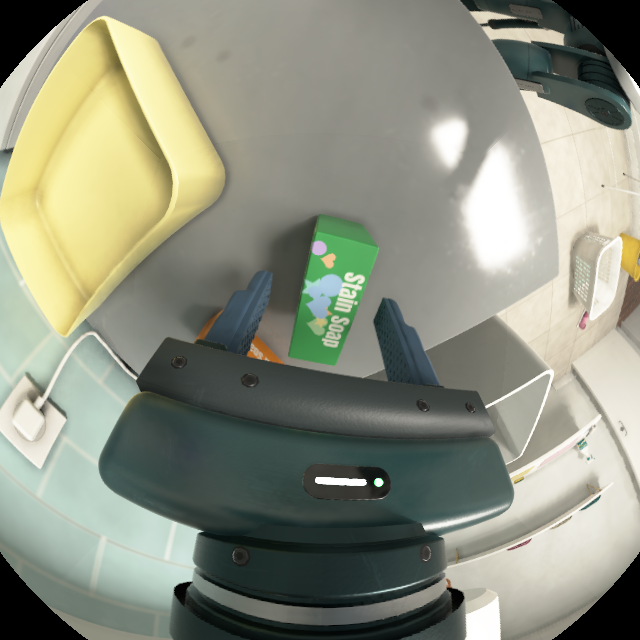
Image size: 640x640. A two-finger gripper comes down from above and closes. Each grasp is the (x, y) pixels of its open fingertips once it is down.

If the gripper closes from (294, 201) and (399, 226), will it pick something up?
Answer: No

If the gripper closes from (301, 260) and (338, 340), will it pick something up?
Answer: No

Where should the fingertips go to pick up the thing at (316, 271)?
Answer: [[286, 278], [365, 296]]

